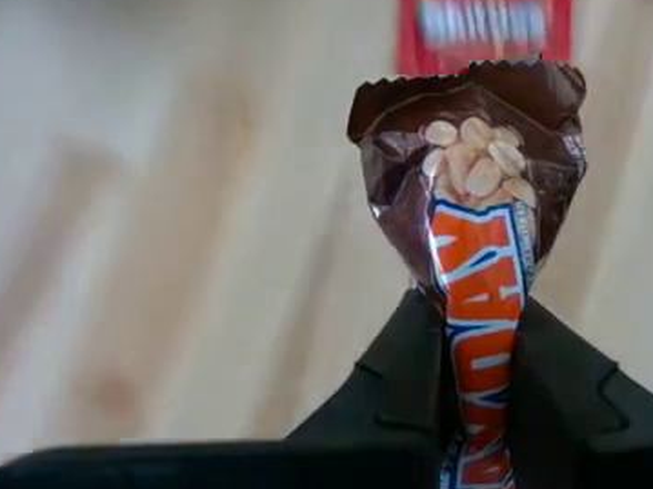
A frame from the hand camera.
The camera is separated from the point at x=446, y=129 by 3.4 in.
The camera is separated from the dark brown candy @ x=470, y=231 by 3.3 in.
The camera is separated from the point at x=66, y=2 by 11.4 in.
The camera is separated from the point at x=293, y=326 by 10.8 in.
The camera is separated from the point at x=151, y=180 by 11.1 in.
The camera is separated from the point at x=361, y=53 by 10.8 in.
